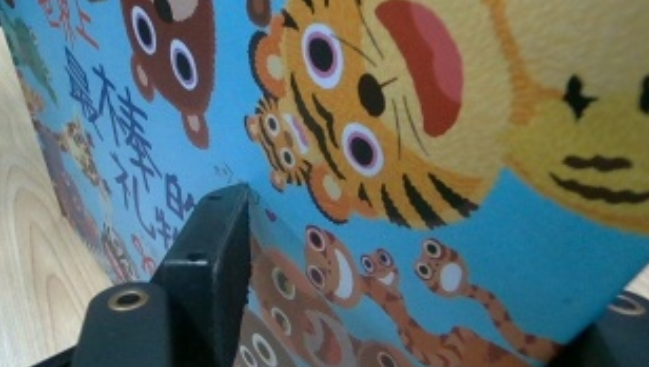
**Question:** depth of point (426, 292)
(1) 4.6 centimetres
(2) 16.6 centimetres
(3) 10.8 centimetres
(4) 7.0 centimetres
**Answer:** 4

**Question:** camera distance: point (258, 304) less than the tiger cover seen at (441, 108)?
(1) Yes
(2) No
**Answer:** 2

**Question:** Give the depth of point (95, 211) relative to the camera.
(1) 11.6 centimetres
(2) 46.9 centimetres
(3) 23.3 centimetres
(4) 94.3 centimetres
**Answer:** 3

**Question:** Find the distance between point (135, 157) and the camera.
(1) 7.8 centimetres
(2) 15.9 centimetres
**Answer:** 2

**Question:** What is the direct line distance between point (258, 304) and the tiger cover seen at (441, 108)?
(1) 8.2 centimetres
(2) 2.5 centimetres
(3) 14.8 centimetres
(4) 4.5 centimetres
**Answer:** 1

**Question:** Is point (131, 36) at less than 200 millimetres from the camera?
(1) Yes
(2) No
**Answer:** 1

